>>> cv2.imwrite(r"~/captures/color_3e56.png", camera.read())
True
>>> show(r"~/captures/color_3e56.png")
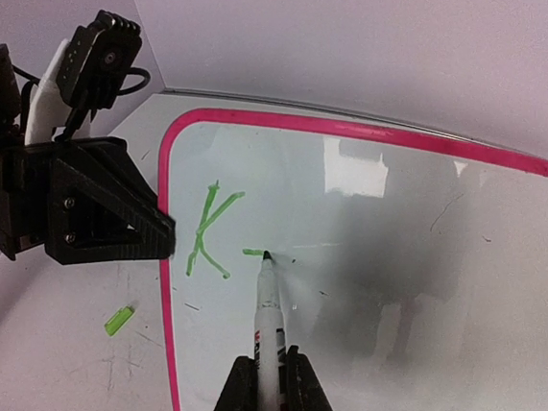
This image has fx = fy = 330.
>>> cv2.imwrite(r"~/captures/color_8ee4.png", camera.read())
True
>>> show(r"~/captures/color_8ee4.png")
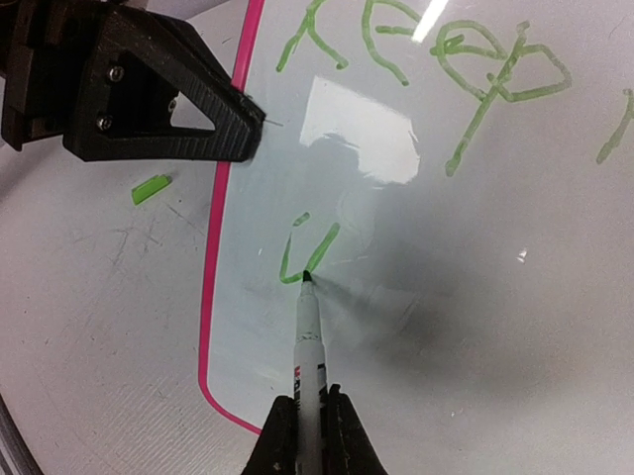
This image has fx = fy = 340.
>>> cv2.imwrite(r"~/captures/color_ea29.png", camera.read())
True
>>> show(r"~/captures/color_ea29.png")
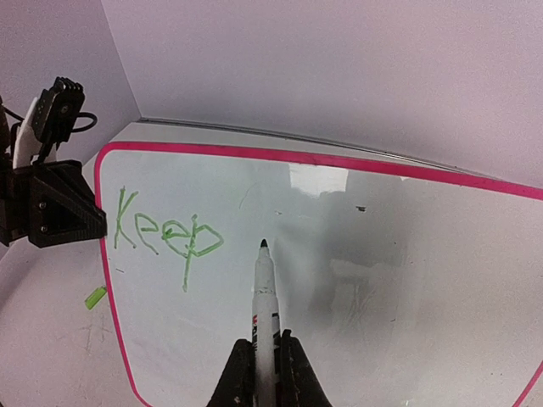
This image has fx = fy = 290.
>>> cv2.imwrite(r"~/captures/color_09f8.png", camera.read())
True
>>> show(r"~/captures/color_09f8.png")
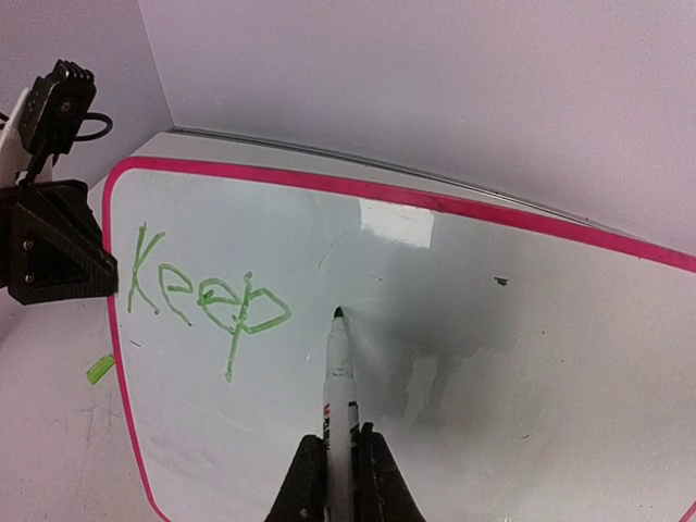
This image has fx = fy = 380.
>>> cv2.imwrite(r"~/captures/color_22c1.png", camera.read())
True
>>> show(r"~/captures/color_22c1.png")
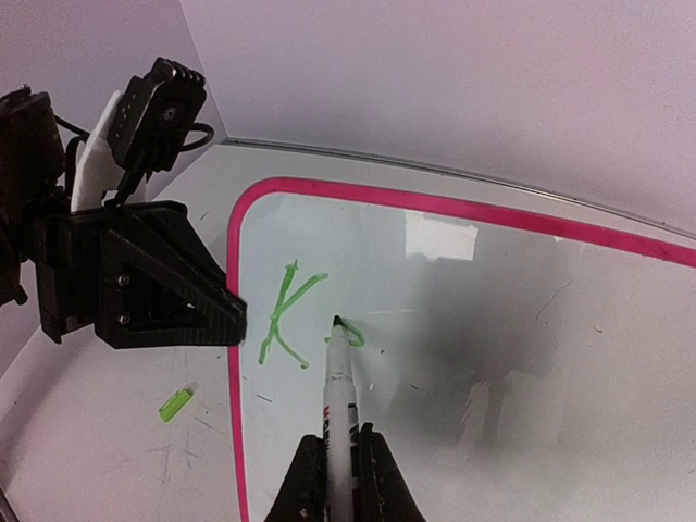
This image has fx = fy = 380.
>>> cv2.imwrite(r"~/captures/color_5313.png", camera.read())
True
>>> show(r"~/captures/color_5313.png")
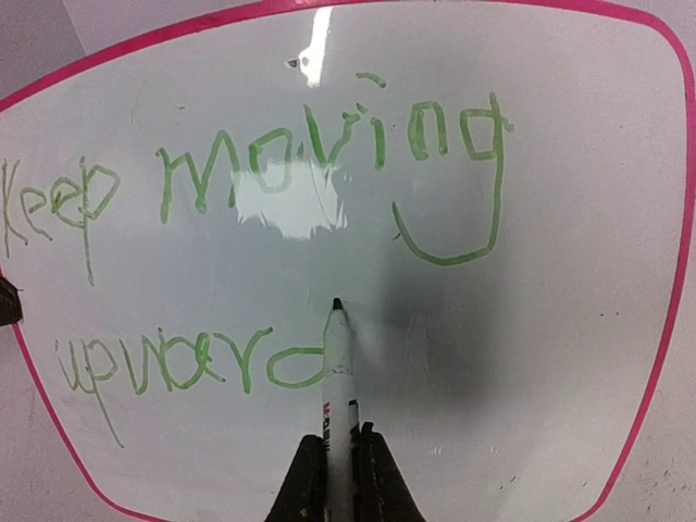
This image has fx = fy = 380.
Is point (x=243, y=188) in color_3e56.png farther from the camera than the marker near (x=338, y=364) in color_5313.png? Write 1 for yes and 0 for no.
1

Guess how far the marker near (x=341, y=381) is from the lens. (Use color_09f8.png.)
112 mm

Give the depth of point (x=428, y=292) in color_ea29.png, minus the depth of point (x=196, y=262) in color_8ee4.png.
-124 mm

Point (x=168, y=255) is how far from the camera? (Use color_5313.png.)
136 mm

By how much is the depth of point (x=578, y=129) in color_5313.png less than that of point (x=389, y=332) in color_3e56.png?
23 mm

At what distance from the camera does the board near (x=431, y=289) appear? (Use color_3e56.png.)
120 mm

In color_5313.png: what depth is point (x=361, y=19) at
105 mm

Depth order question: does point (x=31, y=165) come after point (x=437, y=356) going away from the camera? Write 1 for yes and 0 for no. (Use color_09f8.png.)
1

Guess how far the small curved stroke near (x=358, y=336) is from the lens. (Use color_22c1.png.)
139 mm

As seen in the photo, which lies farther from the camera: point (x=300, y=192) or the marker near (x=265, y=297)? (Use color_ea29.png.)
point (x=300, y=192)

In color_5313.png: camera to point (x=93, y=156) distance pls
126 mm

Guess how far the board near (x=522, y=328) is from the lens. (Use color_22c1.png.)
115 mm

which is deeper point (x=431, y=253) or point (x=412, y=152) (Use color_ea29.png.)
point (x=412, y=152)

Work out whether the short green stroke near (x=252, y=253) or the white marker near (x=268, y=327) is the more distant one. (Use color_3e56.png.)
the short green stroke

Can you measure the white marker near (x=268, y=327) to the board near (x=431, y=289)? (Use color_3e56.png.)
67 mm

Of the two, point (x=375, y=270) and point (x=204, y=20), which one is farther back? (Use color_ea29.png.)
point (x=204, y=20)

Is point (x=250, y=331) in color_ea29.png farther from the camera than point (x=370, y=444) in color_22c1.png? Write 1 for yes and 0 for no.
1

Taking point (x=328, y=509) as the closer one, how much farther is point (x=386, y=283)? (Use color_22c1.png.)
61 mm

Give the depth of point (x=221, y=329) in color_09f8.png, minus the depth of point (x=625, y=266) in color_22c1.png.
64 mm

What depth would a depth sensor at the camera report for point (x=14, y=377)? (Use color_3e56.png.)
304 mm

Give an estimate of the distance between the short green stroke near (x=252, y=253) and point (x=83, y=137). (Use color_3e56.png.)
144 mm

